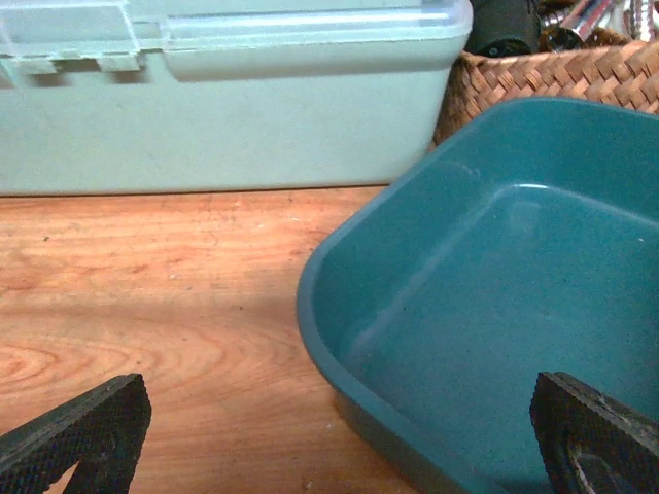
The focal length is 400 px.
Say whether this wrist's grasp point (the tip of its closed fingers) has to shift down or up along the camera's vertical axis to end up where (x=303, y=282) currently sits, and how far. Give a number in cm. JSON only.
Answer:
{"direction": "up", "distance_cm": 2.3}

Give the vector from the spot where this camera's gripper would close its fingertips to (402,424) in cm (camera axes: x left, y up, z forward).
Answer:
(-1.7, -1.3, 1.2)

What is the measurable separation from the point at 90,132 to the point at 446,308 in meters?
0.245

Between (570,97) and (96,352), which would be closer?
(96,352)

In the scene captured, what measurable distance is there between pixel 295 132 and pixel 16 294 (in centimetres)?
19.4

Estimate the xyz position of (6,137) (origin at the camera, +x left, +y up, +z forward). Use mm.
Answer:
(215, 75, 259)

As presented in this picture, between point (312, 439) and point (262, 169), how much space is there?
18.1 centimetres

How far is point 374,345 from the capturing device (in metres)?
0.198

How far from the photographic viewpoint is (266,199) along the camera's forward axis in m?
0.295

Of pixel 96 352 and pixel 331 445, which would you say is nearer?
pixel 331 445

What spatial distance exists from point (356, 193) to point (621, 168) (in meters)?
0.169

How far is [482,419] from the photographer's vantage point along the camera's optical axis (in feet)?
0.556

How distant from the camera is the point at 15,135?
0.257m

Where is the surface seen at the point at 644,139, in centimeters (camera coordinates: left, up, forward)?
(-18.0, 6.6, 23.1)

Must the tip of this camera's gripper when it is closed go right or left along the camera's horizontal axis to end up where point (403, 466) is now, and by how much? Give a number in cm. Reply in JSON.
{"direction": "right", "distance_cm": 2.2}

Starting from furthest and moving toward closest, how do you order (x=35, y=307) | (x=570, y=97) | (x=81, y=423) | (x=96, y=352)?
(x=570, y=97) → (x=35, y=307) → (x=96, y=352) → (x=81, y=423)

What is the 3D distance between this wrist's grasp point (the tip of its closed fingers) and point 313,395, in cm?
9.4

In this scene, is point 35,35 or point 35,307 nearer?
point 35,35

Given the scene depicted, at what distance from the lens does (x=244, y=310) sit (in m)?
0.222

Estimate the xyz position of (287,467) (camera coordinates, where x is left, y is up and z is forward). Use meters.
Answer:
(0.020, -0.087, 0.161)

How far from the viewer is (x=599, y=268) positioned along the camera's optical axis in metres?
0.228

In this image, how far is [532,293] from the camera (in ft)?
0.712

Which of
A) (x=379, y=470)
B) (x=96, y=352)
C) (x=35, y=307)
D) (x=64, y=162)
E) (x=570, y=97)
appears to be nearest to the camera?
(x=379, y=470)

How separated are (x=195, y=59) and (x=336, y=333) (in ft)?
0.542

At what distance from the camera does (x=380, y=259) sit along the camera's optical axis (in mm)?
195

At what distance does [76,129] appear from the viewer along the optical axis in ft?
0.829

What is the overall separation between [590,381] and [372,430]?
0.378 feet
